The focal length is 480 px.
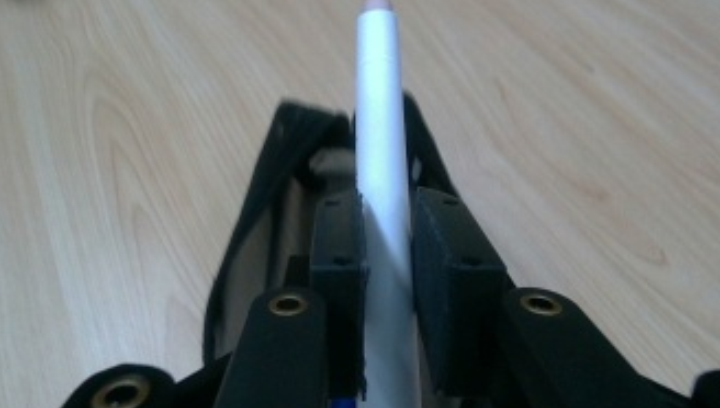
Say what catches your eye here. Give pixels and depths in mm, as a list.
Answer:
- pen (380,145): 103 mm

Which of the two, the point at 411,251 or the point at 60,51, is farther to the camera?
the point at 60,51

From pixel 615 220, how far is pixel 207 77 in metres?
0.252

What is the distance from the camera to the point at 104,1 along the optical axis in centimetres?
34.0

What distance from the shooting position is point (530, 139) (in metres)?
0.279

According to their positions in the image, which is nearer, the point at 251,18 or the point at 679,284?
the point at 679,284

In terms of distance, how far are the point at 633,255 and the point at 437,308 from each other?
8.06 inches

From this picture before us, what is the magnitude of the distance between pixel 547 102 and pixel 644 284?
11.9 centimetres

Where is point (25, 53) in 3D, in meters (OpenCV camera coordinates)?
(-0.227, -0.102, 0.312)

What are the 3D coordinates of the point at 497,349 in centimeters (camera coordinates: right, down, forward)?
(2.2, 2.3, 7.6)

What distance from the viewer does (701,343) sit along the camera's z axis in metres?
0.221

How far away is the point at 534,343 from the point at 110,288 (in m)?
0.222

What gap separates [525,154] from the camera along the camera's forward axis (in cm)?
27.4

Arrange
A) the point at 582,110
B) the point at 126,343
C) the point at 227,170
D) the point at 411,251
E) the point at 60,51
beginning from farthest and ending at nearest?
the point at 60,51 → the point at 582,110 → the point at 227,170 → the point at 126,343 → the point at 411,251

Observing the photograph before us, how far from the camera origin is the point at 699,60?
31.3cm

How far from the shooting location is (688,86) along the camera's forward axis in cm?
30.2

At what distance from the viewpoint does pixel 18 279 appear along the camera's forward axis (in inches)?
9.09

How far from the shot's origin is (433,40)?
0.320m
